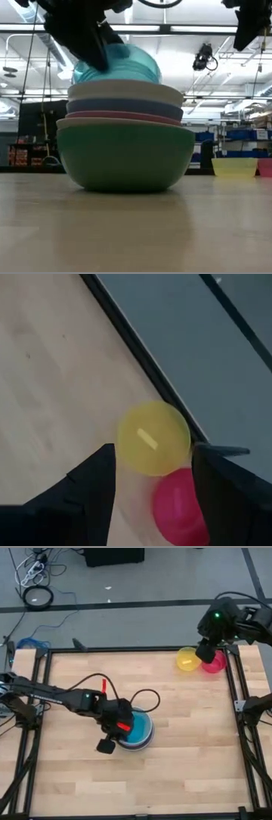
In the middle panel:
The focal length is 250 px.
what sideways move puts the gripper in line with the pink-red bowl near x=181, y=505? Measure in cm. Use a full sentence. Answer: To be in line with the pink-red bowl near x=181, y=505, the fingertips should slide 7.9 cm to the right.
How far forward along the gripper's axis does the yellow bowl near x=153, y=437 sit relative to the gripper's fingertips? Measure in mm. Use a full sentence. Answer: The axial distance from the jaws to the yellow bowl near x=153, y=437 is 287 mm.
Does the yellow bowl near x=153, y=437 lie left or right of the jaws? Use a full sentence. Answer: From the hand's current position, the yellow bowl near x=153, y=437 is to the right.
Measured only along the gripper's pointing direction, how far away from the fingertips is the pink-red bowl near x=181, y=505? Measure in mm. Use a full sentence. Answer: The approach-axis offset between the TCP and the pink-red bowl near x=181, y=505 is 230 mm.
